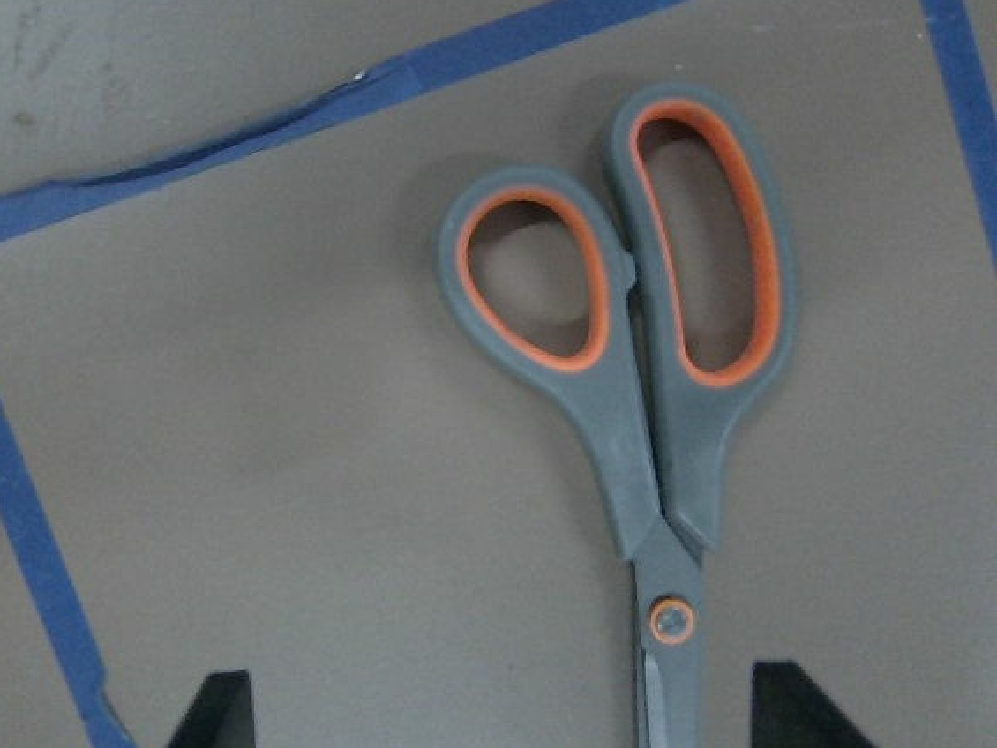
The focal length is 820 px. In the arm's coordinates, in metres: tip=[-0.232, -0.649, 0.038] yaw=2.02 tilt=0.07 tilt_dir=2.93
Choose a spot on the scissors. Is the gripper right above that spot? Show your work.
Scissors: at (644, 440)
Where the gripper would land: (480, 623)
Offset right in the image ≈ 0.037 m
Offset up in the image ≈ 0.045 m
Image right, in the arm's axes = (cos(yaw), sin(yaw)) = (cos(2.02), sin(2.02)) = (-0.434, 0.901)
Image up, in the arm's axes = (-sin(yaw), cos(yaw)) = (-0.901, -0.434)
Move = offset right × image right + offset up × image up = 0.037 × (-0.434, 0.901) + 0.045 × (-0.901, -0.434) = (-0.057, 0.014) m
Target = tip + move = (-0.232, -0.649) + (-0.057, 0.014) = (-0.289, -0.635) m
Length of the move = √((-0.057)² + 0.014²) = 0.059 m
Lined up (within 0.02 m)? 0.059 ≥ 0.02, so no
